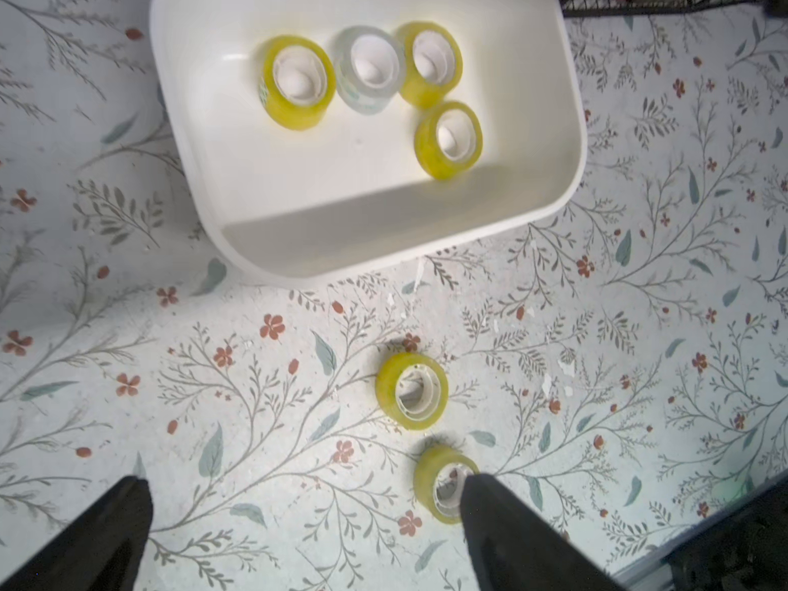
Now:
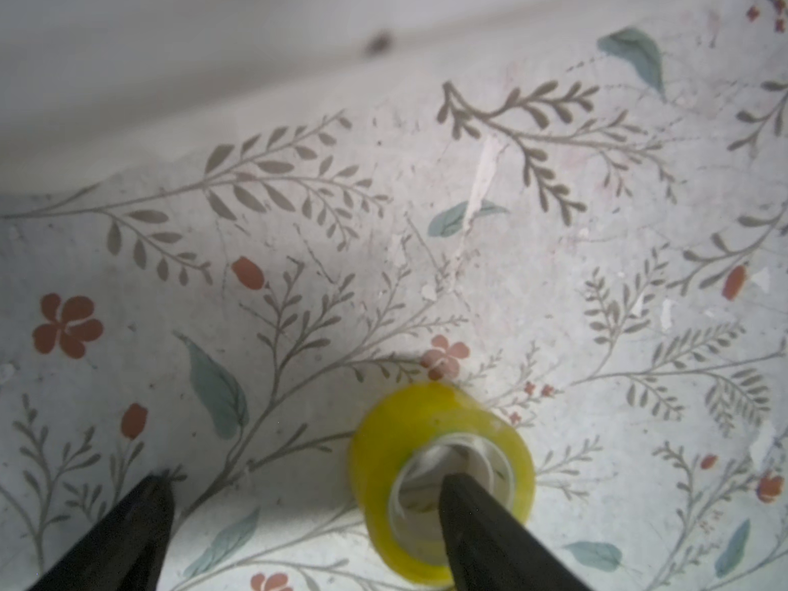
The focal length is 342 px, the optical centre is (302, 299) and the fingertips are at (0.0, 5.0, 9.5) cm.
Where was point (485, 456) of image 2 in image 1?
[429, 377]
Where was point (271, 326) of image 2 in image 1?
[345, 328]
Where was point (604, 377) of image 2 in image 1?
[475, 352]
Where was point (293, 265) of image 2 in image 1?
[353, 304]
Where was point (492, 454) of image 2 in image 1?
[431, 376]
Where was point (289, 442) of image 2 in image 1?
[352, 377]
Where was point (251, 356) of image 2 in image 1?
[338, 340]
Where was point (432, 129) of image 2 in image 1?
[403, 258]
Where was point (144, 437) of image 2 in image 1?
[297, 373]
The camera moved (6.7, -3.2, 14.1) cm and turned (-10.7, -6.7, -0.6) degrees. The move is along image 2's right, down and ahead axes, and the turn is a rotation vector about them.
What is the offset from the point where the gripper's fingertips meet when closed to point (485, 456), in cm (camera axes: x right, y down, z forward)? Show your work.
In image 1: (429, 377)
Lens distortion: small
With the camera's turn undone = (429, 377) rotated by (10.7, 6.7, 0.6) degrees = (472, 316)
Shift in y = 316 - 456 = -140 px
Pixels from centre = 316 - 299 = 17 px
Depth = (focal length * move down - pixels from centre * move ahead) / shift = (342 * (-3.2) - 17 * 14.1) / (-140) = (-1094.4 - 239.7) / (-140) = -1334.1 / (-140) = 9.5 cm
Right of the camera: about 5.1 cm
Down from the camera: about 4.1 cm
From the fingertips = (right, down, depth) - fingertips = (5.1, 4.1, 9.5) - (0.0, 5.0, 9.5) = (5.1, -0.9, 0.0) cm
Would closing now pinch that exact spot? no
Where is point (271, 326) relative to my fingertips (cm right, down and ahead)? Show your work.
In image 1: (345, 328)
Lens distortion: small
With the camera's turn undone = (345, 328) rotated by (10.7, 6.7, 0.6) degrees = (387, 264)
Shift in x = 387 - 271 = 116 px
Pixels from centre = 387 - 302 = 85 px
Depth = (focal length * move right - pixels from centre * move ahead) / shift = (342 * 6.7 - 85 * 14.1) / 116 = (2291.4 - 1198.5) / 116 = 1092.9 / 116 = 9.4 cm
Right of the camera = (x - centre x) * depth / focal length = (271 - 302) * 9.4 / 342 = -0.9 cm
Down from the camera = (y - centre y) * depth / focal length = (326 - 299) * 9.4 / 342 = 0.7 cm
From the fingertips = (right, down, depth) - fingertips = (-0.9, 0.7, 9.4) - (0.0, 5.0, 9.5) = (-0.9, -4.3, -0.1) cm
Would closing now pinch that exact spot? no
